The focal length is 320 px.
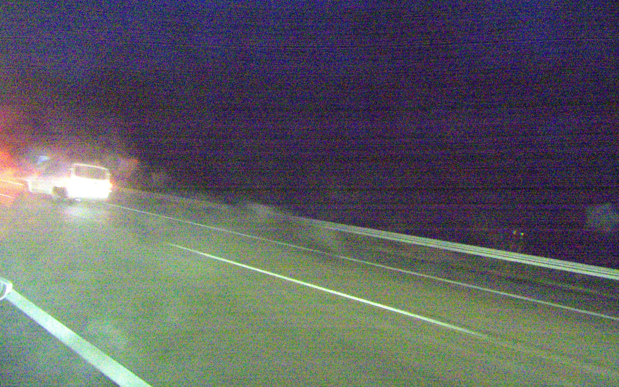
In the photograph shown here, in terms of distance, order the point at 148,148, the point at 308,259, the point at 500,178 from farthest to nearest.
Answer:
the point at 148,148 → the point at 500,178 → the point at 308,259

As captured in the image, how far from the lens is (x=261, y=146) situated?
2324 cm

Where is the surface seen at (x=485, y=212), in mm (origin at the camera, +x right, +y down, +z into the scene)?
(9117, 506, 16663)

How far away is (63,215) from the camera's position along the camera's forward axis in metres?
11.0

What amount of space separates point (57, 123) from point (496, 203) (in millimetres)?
40781

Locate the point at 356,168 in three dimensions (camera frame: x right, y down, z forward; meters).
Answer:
(2.72, -1.90, 18.86)

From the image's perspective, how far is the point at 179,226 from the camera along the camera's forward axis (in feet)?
37.5

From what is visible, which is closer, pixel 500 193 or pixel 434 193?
pixel 500 193

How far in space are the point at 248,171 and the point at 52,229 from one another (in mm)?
22484

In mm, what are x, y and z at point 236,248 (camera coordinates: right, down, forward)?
(-2082, 1256, 8956)

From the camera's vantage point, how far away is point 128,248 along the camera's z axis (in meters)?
7.13

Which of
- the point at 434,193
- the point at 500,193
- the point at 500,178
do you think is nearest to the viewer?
the point at 500,178

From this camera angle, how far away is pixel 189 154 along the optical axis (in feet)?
106

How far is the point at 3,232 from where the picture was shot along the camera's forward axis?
272 inches

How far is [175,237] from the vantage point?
30.8ft

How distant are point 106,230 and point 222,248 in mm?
3426

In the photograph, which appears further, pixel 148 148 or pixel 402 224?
pixel 148 148

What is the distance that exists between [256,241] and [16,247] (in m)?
6.09

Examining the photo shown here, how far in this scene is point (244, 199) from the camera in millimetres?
25075

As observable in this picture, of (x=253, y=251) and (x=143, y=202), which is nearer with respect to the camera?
(x=253, y=251)

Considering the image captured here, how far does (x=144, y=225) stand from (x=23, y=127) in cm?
3189

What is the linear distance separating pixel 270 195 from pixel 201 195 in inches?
297

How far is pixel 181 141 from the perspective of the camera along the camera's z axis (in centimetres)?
2956
